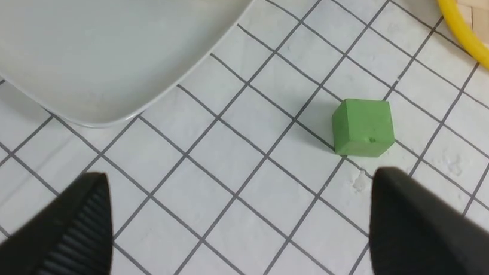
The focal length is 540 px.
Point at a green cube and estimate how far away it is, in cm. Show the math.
Position in the image: (363, 129)
Edge pixels: (333, 128), (393, 128)
Span in the image = 393 - 333 = 60 px
True span ≈ 4.3 cm
Depth = focal length × true span / span in the image = 540 × 4.3 / 60 = 38.7 cm
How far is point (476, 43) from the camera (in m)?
0.466
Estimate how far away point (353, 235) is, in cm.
39.1
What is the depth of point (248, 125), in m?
0.419
